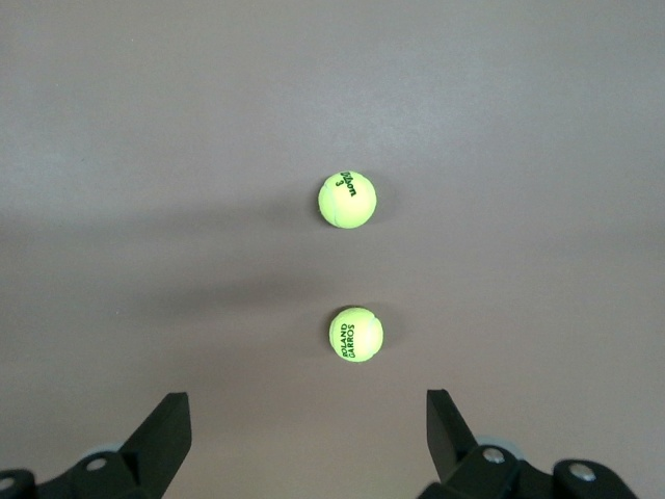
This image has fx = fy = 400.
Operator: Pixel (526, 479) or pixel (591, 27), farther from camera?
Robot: pixel (591, 27)
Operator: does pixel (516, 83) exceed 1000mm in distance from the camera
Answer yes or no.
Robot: no
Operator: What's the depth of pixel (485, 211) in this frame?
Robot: approximately 521mm
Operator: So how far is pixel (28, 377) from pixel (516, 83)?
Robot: approximately 754mm
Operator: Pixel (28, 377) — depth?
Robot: approximately 554mm
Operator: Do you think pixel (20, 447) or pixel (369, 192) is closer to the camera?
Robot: pixel (369, 192)
